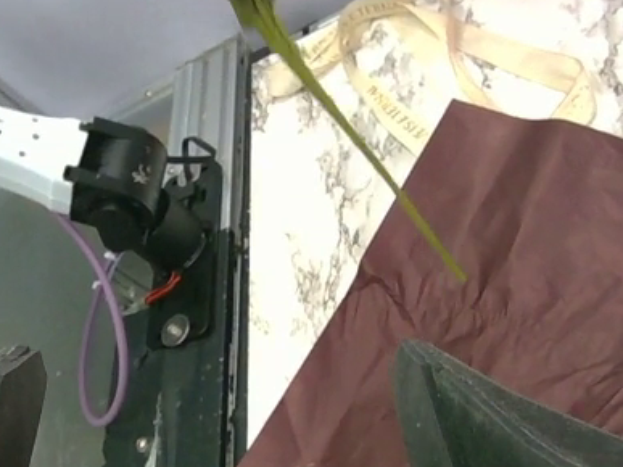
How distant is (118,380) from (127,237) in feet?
0.42

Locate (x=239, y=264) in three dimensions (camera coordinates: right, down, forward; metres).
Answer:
(-0.065, 0.028, 0.559)

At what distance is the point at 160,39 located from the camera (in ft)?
2.48

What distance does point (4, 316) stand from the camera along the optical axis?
27.77 inches

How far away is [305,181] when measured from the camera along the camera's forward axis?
1.877ft

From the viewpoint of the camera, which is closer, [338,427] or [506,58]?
[338,427]

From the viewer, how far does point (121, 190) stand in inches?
18.73

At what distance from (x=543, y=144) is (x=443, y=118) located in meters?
0.07

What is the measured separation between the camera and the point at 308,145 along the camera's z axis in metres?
0.59

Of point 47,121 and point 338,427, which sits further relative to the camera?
point 47,121

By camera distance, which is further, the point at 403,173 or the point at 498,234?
the point at 403,173

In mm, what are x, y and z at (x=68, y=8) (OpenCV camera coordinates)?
(-279, -258, 714)

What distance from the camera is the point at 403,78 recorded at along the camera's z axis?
57.6 cm

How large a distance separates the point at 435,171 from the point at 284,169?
0.17m

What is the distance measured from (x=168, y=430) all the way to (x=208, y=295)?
119 millimetres

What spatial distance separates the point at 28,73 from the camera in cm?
78.2

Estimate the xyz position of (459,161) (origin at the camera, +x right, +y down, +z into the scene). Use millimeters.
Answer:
(102, -49, 460)

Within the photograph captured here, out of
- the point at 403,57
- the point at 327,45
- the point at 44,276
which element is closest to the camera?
the point at 403,57

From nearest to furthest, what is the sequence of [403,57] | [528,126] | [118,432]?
[528,126] < [118,432] < [403,57]

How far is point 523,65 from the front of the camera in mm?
514

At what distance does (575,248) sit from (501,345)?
0.07 meters

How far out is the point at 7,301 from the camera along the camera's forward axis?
0.72 m

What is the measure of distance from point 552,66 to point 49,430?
1.745ft
